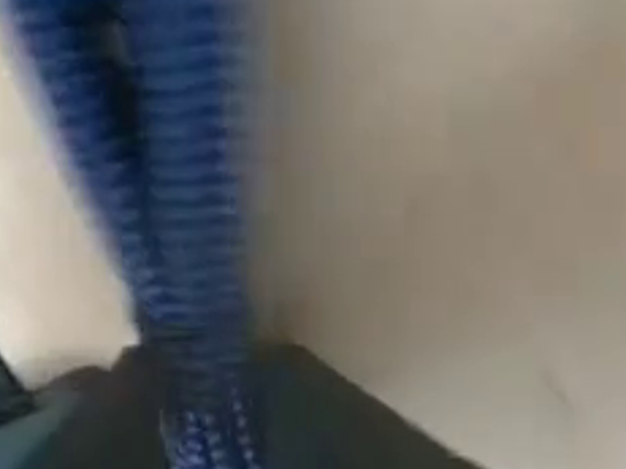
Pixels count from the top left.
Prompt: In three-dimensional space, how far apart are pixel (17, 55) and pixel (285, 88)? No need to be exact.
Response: roughly 0.03 meters

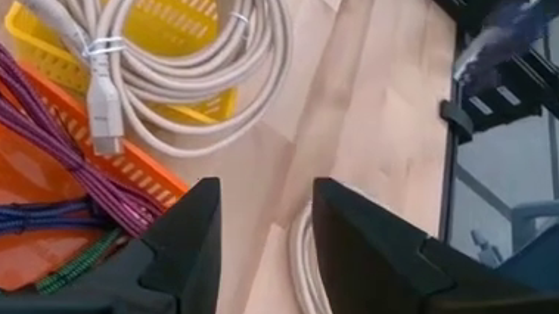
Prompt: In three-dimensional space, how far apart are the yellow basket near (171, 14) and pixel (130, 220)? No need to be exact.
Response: roughly 0.18 meters

